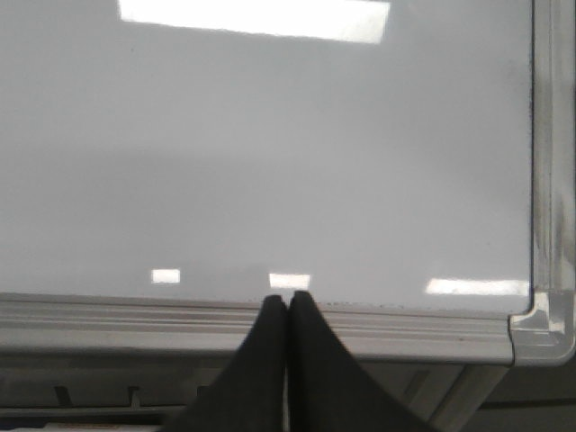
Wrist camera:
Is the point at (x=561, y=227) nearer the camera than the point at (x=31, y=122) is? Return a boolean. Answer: False
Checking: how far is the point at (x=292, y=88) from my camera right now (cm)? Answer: From the lens, the point at (x=292, y=88) is about 19.5 centimeters away.
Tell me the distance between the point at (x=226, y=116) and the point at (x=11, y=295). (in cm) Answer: A straight line from the point at (x=226, y=116) to the point at (x=11, y=295) would be 10.6 centimeters long.
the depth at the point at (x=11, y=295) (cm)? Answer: Seen from the camera, the point at (x=11, y=295) lies at a depth of 16.3 centimeters.
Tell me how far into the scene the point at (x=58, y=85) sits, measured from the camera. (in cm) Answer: Looking through the camera, the point at (x=58, y=85) is about 17.6 centimeters away.
